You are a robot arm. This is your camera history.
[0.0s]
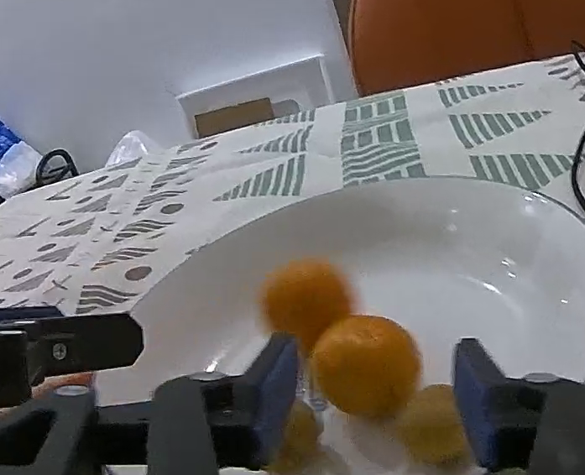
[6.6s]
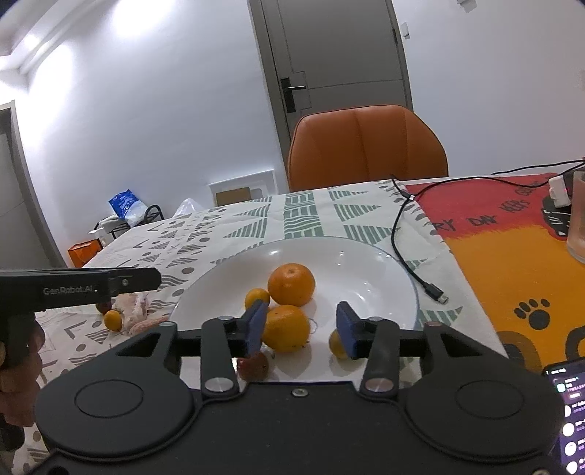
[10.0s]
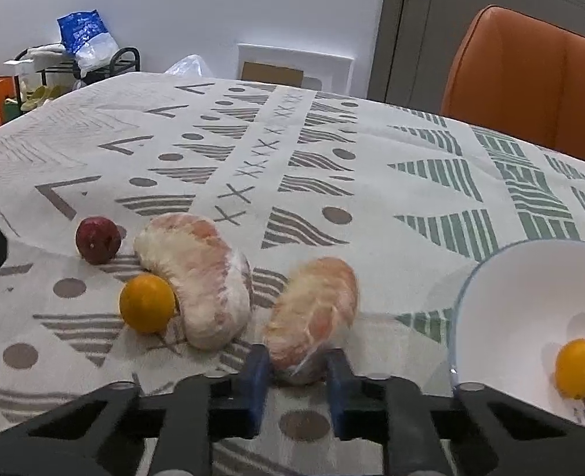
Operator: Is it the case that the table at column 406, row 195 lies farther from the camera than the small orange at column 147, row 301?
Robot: Yes
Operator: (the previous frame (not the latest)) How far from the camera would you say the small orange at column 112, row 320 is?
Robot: 0.259 m
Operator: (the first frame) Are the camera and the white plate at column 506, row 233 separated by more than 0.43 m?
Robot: No
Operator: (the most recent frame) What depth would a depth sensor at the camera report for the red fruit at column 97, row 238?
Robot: 0.206 m
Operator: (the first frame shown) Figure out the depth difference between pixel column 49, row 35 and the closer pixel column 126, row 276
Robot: 1.452 m
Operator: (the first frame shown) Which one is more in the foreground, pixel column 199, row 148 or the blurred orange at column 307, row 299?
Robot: The blurred orange at column 307, row 299
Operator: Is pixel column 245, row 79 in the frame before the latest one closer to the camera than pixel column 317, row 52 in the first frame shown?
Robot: Yes
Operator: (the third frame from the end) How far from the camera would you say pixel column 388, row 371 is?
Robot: 0.210 m
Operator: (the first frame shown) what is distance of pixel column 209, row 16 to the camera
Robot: 1.754 m
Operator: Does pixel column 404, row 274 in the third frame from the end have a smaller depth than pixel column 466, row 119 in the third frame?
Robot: Yes
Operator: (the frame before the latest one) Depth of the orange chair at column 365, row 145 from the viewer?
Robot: 0.777 m
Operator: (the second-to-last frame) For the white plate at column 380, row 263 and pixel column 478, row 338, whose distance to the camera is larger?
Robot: The white plate at column 380, row 263
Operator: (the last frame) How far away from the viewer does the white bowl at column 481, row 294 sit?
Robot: 0.167 m
